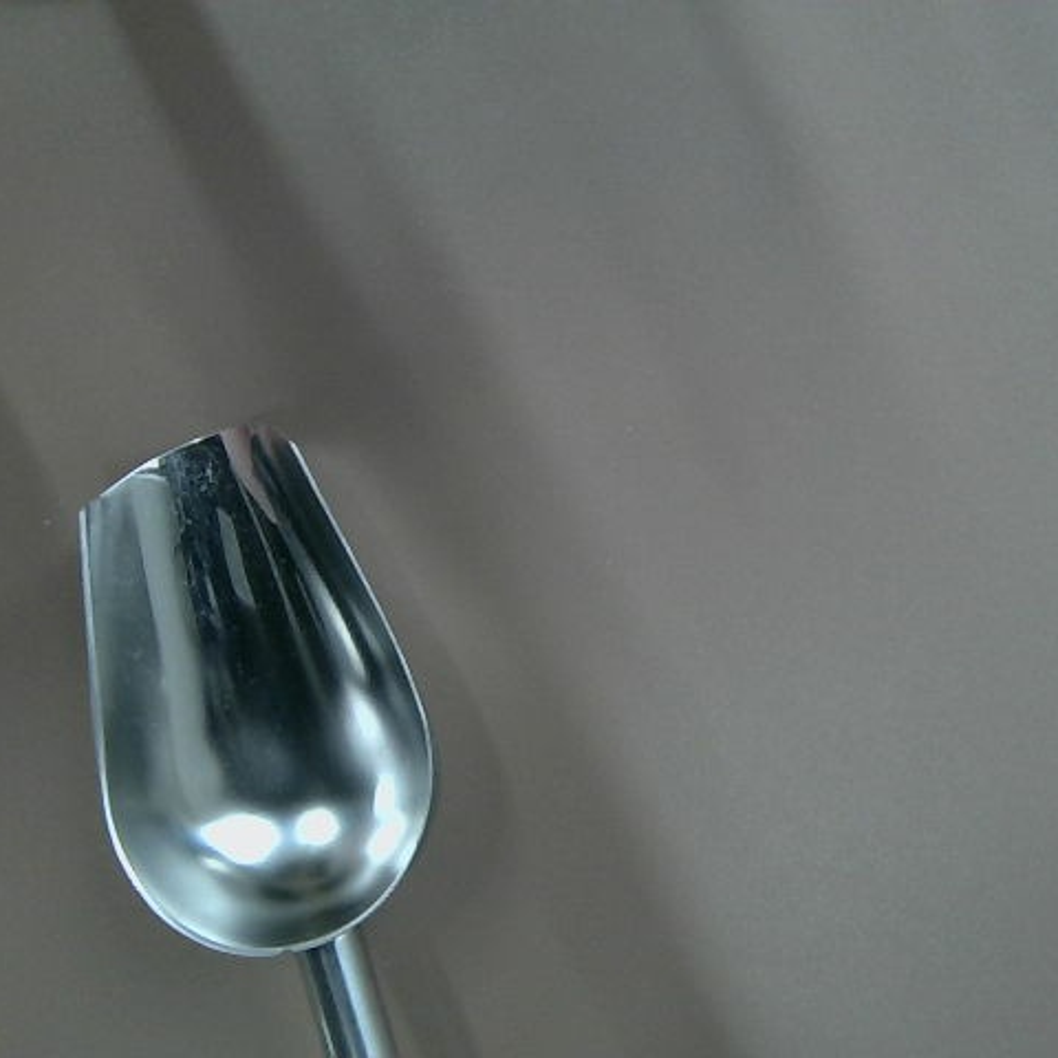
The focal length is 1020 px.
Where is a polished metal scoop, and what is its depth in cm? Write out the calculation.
Location: (256, 706)
Endpoints: (224, 433), (289, 954)
Size in the image = √((289 − 224)² + (954 − 433)²) = 525 px
Actual size ≈ 14.6 cm
Depth = focal length × actual size / size in the image = 1020 × 14.6 / 525 = 28.4 cm
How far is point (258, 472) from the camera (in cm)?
29.4
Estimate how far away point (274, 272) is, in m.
0.302
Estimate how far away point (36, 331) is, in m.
0.311
